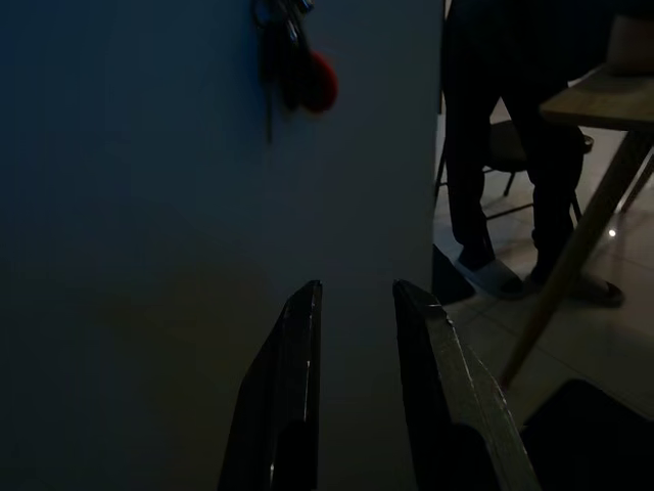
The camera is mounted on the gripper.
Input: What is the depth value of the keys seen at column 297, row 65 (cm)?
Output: 24.1 centimetres
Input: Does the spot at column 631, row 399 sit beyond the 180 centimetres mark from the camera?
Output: nope
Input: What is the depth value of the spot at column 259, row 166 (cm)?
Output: 27.9 centimetres
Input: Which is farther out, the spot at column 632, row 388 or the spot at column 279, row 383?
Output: the spot at column 632, row 388
